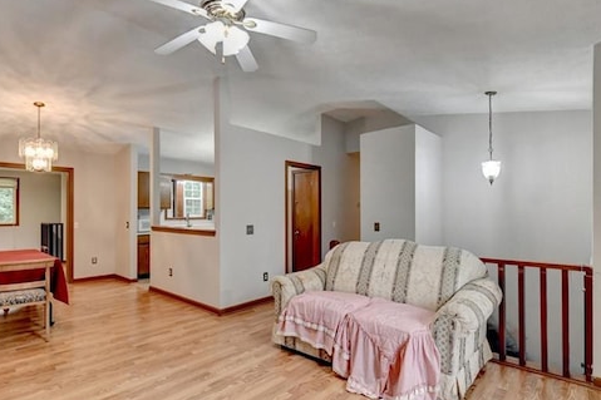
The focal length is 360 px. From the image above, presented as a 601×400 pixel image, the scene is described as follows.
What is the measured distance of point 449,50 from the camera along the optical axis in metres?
2.98

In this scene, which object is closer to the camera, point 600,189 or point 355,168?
point 600,189

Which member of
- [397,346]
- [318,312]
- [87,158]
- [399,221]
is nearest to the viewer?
[397,346]

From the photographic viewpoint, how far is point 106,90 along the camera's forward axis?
3907mm

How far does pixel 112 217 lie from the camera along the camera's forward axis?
644 centimetres

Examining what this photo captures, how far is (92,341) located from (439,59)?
4099 mm

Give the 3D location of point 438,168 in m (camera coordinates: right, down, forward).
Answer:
(1.90, -0.44, 5.17)

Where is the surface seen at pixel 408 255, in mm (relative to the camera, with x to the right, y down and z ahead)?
(934, 483, 3243)

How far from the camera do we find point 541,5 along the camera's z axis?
2.28 meters

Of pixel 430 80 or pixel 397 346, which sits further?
pixel 430 80

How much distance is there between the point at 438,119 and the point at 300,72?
257 cm

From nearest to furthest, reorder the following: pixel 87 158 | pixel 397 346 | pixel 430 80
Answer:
pixel 397 346, pixel 430 80, pixel 87 158

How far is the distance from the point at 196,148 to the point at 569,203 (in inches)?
227

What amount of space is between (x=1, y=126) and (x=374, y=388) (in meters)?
5.72

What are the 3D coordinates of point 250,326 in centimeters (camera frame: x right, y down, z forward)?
(-55, 136, 385)

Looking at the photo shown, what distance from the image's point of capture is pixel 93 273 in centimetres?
615

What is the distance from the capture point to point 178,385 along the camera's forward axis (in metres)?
2.56

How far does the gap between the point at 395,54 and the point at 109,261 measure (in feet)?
19.4

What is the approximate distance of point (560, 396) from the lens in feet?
8.50

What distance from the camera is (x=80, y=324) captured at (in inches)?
151

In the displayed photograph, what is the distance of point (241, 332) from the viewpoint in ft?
12.0

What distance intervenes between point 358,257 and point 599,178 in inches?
74.4

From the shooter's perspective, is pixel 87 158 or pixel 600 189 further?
pixel 87 158
